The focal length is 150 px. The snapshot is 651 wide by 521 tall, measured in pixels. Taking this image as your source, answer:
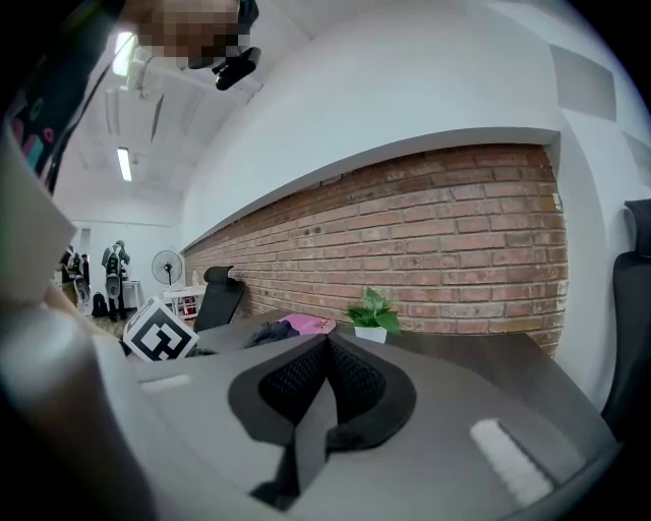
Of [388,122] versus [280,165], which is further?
[280,165]

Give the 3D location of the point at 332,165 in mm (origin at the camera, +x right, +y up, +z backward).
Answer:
(15, 367, -549)

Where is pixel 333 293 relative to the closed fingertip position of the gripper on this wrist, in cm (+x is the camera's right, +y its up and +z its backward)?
(2.9, -10.6, -58.6)

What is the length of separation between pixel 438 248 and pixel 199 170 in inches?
125.23

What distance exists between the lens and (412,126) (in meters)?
0.363

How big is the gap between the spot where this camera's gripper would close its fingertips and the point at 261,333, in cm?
17.1

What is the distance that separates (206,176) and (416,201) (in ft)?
7.544

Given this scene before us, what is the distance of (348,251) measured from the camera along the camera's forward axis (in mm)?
651

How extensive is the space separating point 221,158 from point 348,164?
1556mm

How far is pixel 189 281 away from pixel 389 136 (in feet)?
13.277

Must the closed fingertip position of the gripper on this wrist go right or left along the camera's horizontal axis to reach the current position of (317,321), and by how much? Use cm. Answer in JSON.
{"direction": "left", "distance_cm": 3.7}

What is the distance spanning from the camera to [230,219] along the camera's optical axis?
3.626ft

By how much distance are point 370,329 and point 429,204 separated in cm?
46.4

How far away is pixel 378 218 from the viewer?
57.6 cm

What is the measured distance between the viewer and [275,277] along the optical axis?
0.924 metres

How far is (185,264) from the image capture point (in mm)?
3032

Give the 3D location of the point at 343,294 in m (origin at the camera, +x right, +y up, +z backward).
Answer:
(0.066, -0.157, -0.664)

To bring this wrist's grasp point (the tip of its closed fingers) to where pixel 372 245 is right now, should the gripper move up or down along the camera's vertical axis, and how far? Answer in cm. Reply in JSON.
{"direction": "up", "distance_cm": 10.5}

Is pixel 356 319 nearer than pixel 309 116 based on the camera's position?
Yes

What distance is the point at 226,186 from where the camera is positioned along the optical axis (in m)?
1.095

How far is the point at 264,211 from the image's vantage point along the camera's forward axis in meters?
0.983

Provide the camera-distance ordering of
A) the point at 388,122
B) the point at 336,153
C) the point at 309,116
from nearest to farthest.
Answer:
the point at 388,122
the point at 336,153
the point at 309,116

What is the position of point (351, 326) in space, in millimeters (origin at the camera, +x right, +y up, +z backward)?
(98, -285, -618)

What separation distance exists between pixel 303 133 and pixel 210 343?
0.986 metres

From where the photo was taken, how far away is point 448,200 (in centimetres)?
43.5

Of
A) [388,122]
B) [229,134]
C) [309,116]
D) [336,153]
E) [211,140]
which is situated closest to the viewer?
[388,122]

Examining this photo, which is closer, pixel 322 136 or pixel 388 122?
pixel 388 122
